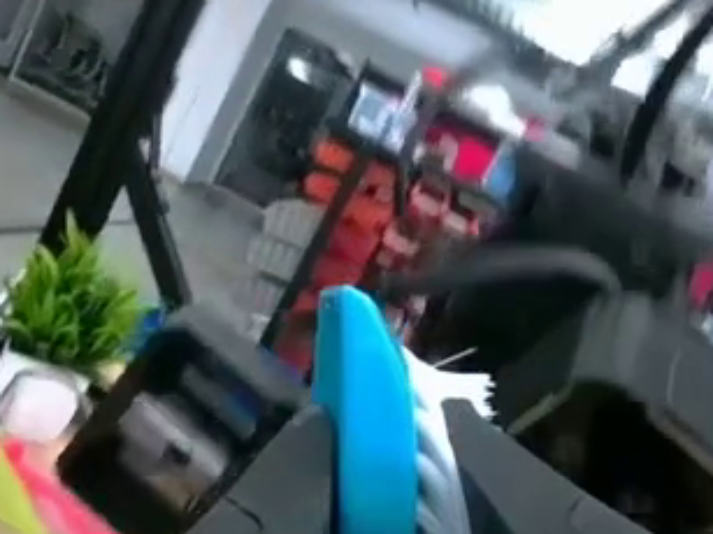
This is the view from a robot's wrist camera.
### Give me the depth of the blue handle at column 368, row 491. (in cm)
The depth is 8.0 cm.

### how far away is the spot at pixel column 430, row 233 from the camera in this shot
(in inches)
It's roughly 88.7 in from the lens.

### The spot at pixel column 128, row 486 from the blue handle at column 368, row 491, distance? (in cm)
Approximately 11.4 cm.

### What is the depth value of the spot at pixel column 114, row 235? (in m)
It's roughly 0.594 m from the lens.

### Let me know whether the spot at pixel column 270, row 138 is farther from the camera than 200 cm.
Yes.

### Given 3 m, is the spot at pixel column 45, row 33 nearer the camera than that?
No.

